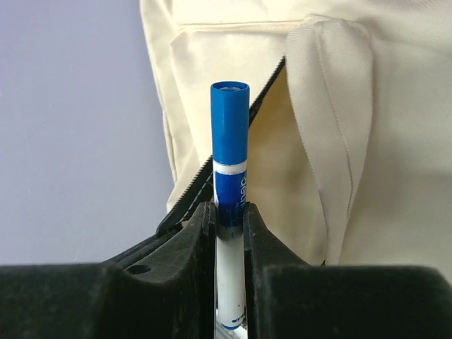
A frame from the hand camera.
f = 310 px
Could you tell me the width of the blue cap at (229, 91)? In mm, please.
~14mm.
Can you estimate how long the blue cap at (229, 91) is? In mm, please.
~32mm.
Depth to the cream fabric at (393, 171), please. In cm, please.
~15.9cm.
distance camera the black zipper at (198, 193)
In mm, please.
~165mm.
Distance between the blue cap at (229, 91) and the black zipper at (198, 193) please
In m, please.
~0.072m.
